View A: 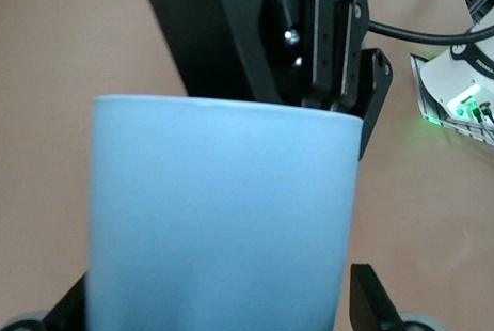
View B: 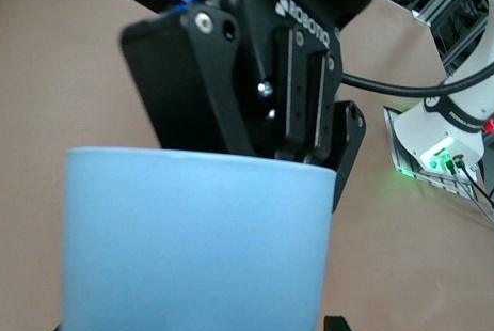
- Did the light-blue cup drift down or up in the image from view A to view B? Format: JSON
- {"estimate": "down"}
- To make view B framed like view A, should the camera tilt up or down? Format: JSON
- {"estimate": "down"}
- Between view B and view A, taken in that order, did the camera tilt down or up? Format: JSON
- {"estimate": "down"}
